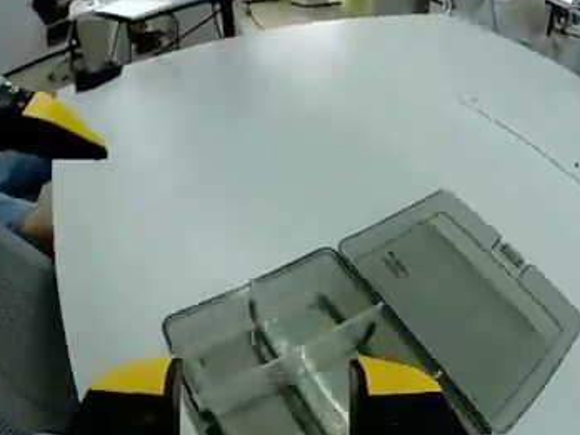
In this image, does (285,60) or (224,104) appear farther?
(285,60)

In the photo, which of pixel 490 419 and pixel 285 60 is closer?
pixel 490 419

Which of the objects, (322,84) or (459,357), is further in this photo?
(322,84)

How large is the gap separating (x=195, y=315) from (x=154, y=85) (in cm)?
48.1

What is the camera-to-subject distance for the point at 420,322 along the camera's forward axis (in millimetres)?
202

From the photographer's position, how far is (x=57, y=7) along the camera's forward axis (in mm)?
2505

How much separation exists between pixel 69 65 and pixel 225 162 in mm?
3943

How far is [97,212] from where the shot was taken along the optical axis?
31.7cm

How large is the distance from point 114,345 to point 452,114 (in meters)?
0.50

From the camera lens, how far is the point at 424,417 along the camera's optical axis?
0.07 m

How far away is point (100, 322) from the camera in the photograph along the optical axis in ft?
0.76

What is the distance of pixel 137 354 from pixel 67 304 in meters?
0.08

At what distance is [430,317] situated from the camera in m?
0.20

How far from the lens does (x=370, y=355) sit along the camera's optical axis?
218mm

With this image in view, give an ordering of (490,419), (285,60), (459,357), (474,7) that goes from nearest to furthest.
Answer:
(490,419) → (459,357) → (285,60) → (474,7)

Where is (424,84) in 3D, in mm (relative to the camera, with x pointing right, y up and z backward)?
(230, 220, -534)

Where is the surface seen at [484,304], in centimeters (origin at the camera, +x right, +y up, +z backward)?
(13.5, -6.0, -21.2)

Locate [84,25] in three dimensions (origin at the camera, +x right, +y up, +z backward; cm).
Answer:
(-152.8, 146.5, -205.1)

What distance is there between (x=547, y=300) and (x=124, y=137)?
49.2 cm

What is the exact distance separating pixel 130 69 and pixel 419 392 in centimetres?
73.3

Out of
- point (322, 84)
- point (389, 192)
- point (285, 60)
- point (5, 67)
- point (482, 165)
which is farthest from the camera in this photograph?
point (5, 67)

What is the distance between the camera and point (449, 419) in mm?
71

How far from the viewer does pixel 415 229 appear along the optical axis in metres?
0.26
